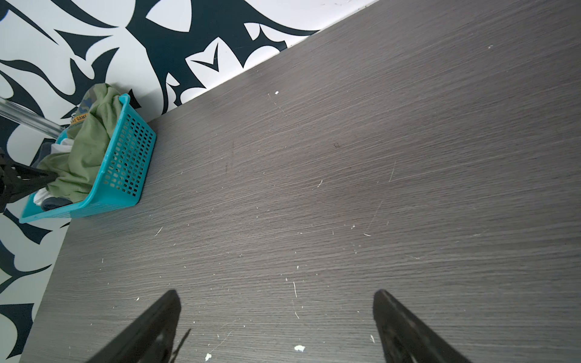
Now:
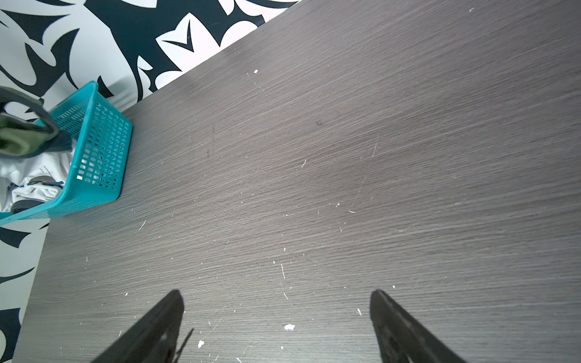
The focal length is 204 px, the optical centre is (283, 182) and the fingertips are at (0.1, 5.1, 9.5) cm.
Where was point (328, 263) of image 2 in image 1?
[342, 285]
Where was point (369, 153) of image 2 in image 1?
[385, 177]
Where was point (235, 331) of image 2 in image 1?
[244, 347]
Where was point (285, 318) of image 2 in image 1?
[295, 338]
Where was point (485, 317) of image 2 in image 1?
[507, 357]
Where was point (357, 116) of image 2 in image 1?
[375, 141]
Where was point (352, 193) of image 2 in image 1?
[367, 216]
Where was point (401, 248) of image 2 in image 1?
[417, 276]
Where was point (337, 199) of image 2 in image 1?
[353, 221]
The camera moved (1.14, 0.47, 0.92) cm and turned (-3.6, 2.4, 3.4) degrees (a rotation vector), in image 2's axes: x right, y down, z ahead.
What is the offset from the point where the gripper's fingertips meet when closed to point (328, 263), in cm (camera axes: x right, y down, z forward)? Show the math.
Match in image 1: (342, 285)
Lens distortion: small
Without the rotation = (342, 285) rotated by (3.6, -2.4, -3.4) degrees = (337, 265)
Disparity in x = 337 - 328 = 9 px, too small to triangulate
Estimated depth ≈ 23.7 cm
Right of the camera ≈ 5.3 cm
Down from the camera ≈ 8.8 cm
From the fingertips = (right, down, depth) - fingertips = (5.3, 8.8, 23.7) - (0.1, 5.1, 9.5) = (5.2, 3.7, 14.2) cm
Is that point where the fingertips would close? no
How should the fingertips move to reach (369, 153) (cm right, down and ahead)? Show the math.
Match in image 1: (385, 177)
Lens distortion: small
Without the rotation = (385, 177) rotated by (3.6, -2.4, -3.4) degrees = (374, 159)
Disparity in y = 159 - 153 = 6 px, too small to triangulate
Estimated depth ≈ 25.2 cm
Right of the camera ≈ 10.6 cm
Down from the camera ≈ -3.4 cm
From the fingertips = (right, down, depth) - fingertips = (10.6, -3.4, 25.2) - (0.1, 5.1, 9.5) = (10.5, -8.5, 15.7) cm
Is that point where the fingertips would close? no
